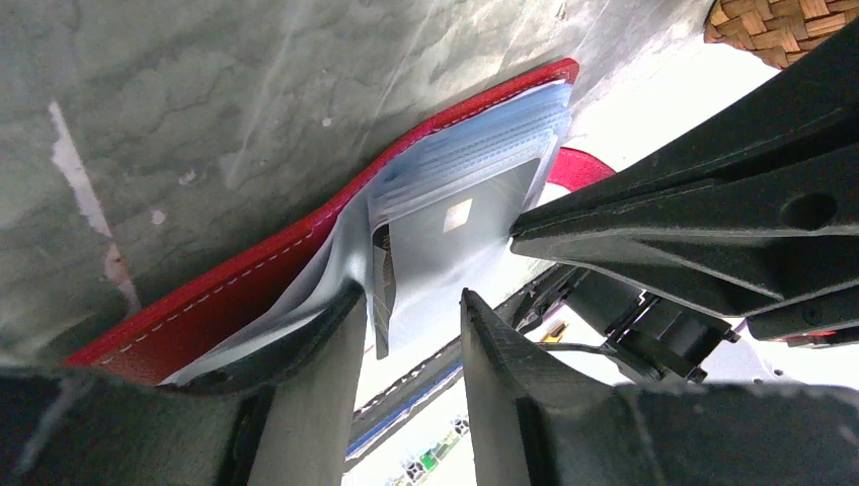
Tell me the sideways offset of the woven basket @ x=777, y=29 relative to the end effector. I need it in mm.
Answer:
162 right
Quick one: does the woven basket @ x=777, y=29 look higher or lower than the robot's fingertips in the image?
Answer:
higher
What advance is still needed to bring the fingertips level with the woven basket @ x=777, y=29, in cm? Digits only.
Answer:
12
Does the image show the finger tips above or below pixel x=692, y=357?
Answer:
above
